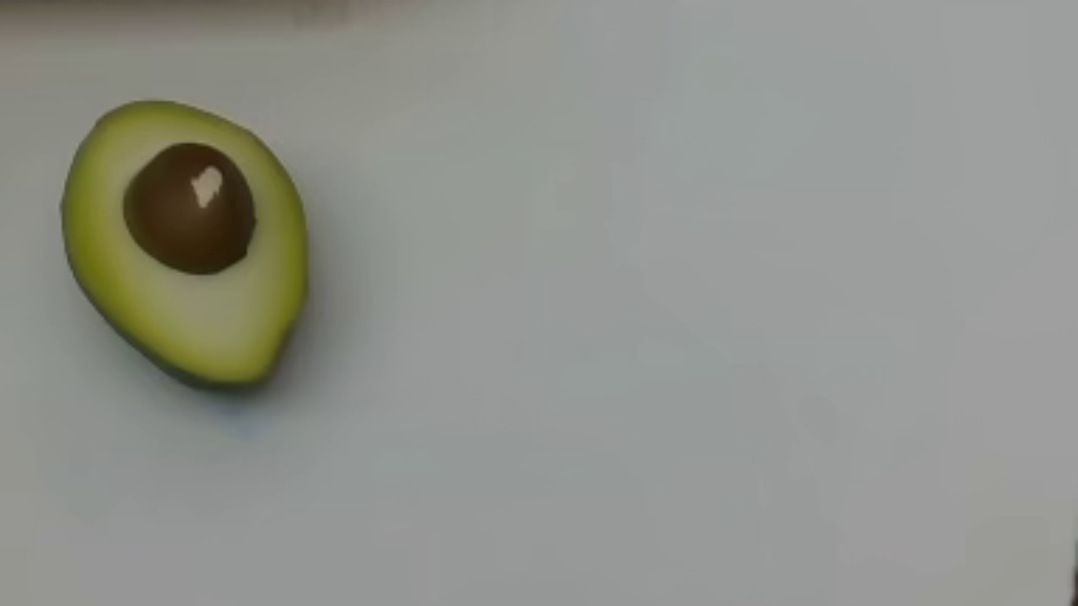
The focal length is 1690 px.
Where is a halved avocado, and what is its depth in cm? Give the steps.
Pixel: (186, 225)
Endpoints: (68, 182), (301, 299)
Size in pixels = sqrt((301 - 68)**2 + (299 - 182)**2) = 261 px
Real size ~ 7.1 cm
Distance = focal length * real size / size in pixels = 1690 * 7.1 / 261 = 46.0 cm
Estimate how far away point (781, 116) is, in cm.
51.3
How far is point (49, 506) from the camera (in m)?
0.44
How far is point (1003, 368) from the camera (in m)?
0.45
